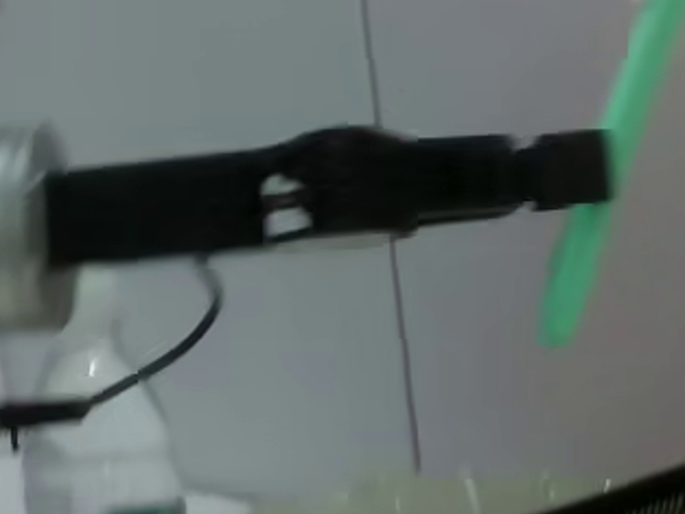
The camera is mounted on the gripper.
Question: What's the depth to the spot at pixel x=449, y=127 in centimetres?
Answer: Approximately 65.1 centimetres.

Question: Could you estimate how far the spot at pixel x=213, y=27 is from the camera in centimetres?
Answer: Approximately 76.0 centimetres.

Question: Is the spot at pixel x=683, y=44 less than 76 centimetres from the camera?
Answer: Yes.

Question: How far is the spot at pixel x=683, y=44 away from the spot at pixel x=633, y=359 in centimetres?
Answer: Approximately 14.1 centimetres.

Question: I need to know: is the spot at pixel x=633, y=359 over 30 centimetres from the camera?
Answer: Yes.

